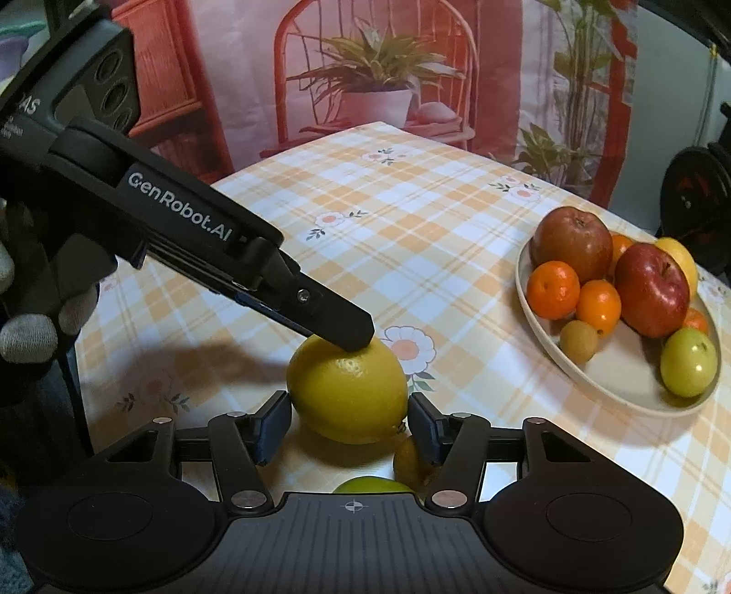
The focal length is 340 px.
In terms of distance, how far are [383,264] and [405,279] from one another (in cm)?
2.6

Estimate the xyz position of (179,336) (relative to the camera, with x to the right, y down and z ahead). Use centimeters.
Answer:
(-13.5, 1.3, 24.6)

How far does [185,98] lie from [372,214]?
1.672ft

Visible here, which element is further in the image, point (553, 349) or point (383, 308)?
point (383, 308)

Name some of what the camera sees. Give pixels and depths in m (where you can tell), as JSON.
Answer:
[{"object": "green fruit", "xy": [373, 485]}, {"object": "plate", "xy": [640, 389], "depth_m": 0.162}, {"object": "worktop", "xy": [411, 220], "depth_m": 0.319}, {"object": "lemon", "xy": [350, 395], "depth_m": 0.129}, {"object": "small yellow fruit", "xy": [409, 462]}]

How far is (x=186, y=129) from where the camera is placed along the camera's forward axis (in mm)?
554

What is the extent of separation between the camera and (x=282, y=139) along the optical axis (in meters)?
0.623

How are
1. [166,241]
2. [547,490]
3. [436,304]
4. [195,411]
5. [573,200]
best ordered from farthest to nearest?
[573,200]
[436,304]
[195,411]
[166,241]
[547,490]

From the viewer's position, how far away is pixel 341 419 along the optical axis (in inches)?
5.10

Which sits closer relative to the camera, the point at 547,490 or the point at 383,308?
the point at 547,490

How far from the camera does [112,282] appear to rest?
1.029 ft

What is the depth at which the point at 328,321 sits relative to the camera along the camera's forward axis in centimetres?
13.4

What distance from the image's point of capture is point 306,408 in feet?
0.446

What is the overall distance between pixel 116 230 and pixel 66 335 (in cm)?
5.5

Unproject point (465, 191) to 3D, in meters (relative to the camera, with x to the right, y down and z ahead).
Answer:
(0.131, -0.147, 0.356)

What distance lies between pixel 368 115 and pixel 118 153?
0.652 meters

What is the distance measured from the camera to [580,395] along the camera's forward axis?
17.4cm

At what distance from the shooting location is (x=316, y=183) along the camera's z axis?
15.64 inches
